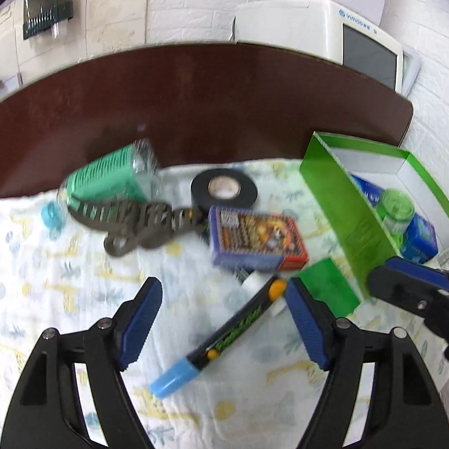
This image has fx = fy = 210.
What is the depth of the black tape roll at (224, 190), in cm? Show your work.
Real size ≈ 7.2 cm
Edge pixels: (191, 194), (254, 184)
Size in the image = √((254 - 191)² + (194 - 184)²) = 64 px
Distance = focal length · real size / size in the image = 210 · 7.2 / 64 = 23.6 cm
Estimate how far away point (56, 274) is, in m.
0.164
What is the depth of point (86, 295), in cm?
15.9
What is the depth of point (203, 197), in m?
0.219
